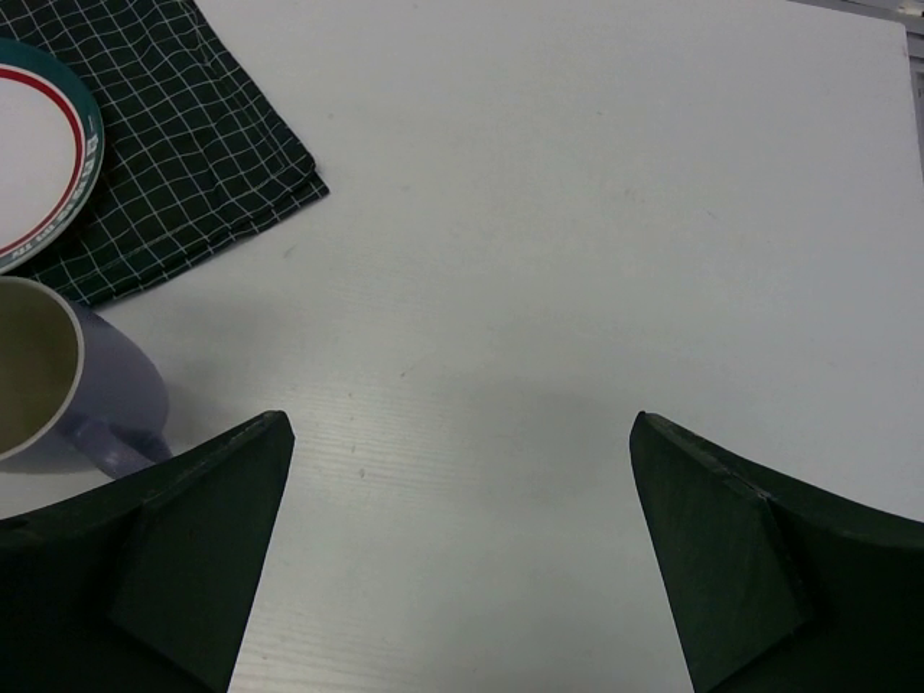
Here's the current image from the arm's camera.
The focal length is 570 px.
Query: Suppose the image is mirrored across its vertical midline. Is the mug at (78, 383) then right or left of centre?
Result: right
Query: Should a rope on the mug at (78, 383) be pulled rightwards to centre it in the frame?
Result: yes
